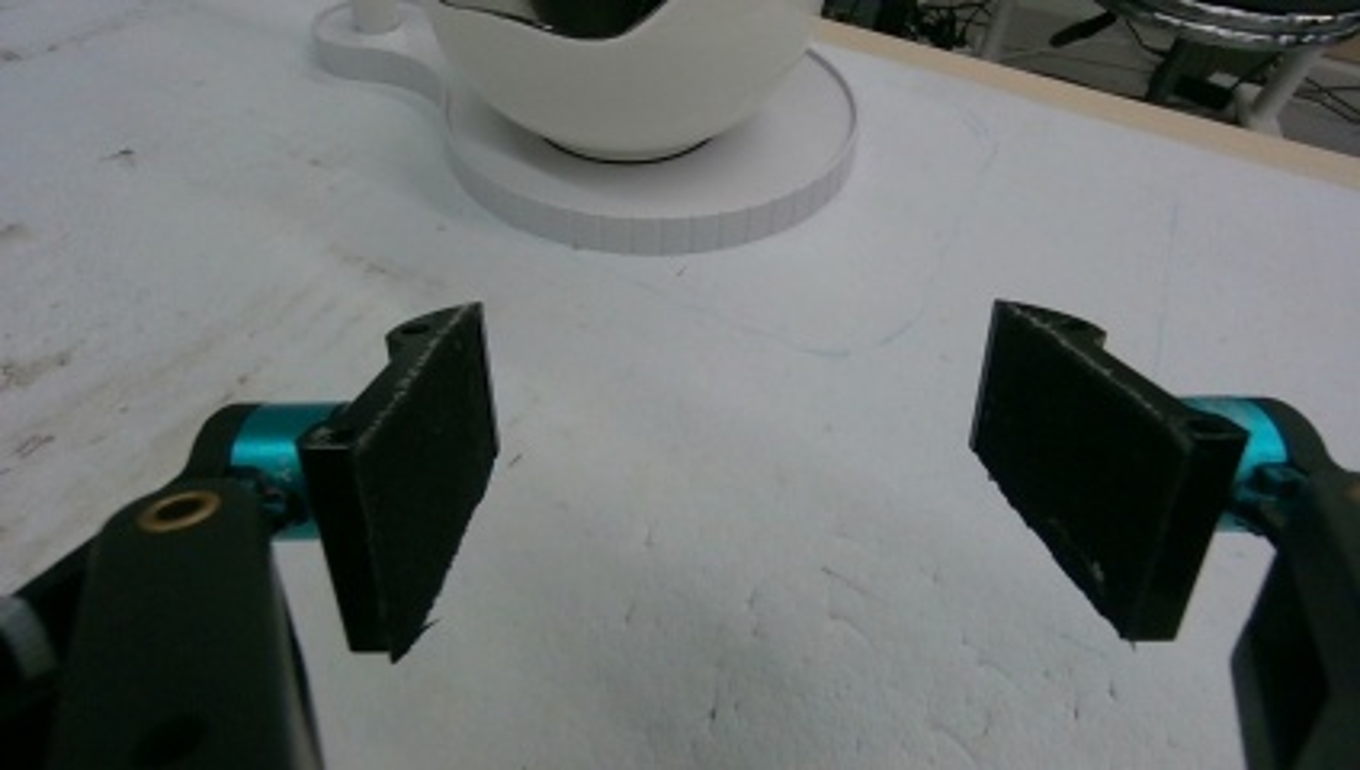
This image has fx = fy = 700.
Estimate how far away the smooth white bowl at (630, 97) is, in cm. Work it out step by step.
Physical size ≈ 10.0 cm
Edges: (469, 80), (781, 80)
Size in pixels = 781 − 469 = 312 px
Distance = focal length × physical size ÷ size in pixels = 700 × 10.0 ÷ 312 = 22.4 cm
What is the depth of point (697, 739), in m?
0.141
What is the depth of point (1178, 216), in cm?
26.2
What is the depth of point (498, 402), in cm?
19.6
